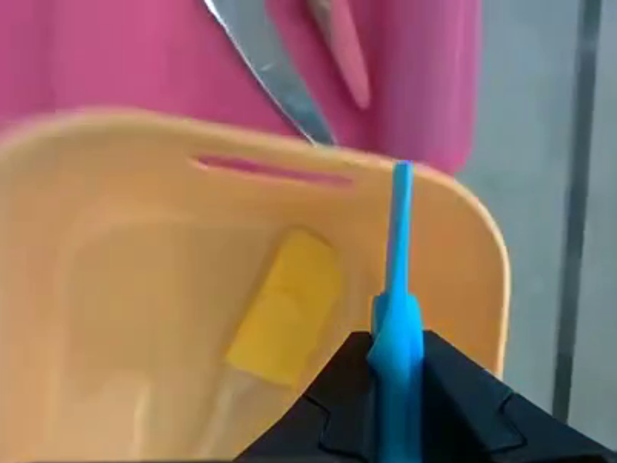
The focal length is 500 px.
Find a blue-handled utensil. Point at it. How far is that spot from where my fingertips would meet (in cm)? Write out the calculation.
Where the fingertips would meet: at (401, 358), depth ≈ 10.9 cm
Blue-handled utensil: at (399, 333), depth ≈ 9.0 cm
Ahead = object depth - fingertip depth = 9.0 - 10.9 = -1.9 cm
Right of the fingertips ≈ -0.2 cm
Down from the fingertips ≈ -0.8 cm
Distance = √(ahead² + right² + down²) = √((-1.9)² + (-0.2)² + (-0.8)²) = 2.1 cm
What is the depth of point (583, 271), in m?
1.569
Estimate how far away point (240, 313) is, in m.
0.199
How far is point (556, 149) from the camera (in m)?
1.491
